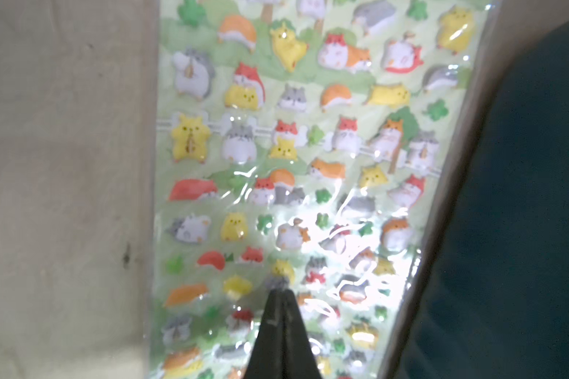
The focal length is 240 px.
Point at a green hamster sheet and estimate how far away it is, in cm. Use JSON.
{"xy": [317, 54], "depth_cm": 7.6}
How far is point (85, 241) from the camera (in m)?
0.075
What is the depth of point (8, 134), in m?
0.063
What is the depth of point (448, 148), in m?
0.098
